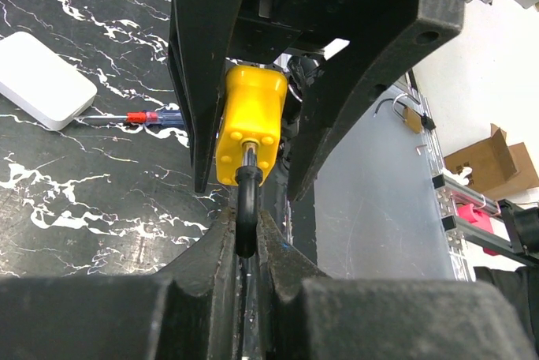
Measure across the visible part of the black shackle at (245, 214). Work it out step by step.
Real size ≈ 4.4 cm
Edges: (243, 257), (251, 142)
Size in pixels = √((251 − 243)² + (257 − 142)²) = 115 px
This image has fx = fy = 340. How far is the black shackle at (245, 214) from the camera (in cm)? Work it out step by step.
Distance = focal length × real size / size in pixels = 340 × 4.4 / 115 = 13.0 cm
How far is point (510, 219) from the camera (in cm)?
89.8
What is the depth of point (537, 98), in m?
2.097
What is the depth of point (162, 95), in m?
0.479
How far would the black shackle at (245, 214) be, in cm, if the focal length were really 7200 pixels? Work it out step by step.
Distance = focal length × real size / size in pixels = 7200 × 4.4 / 115 = 275.5 cm
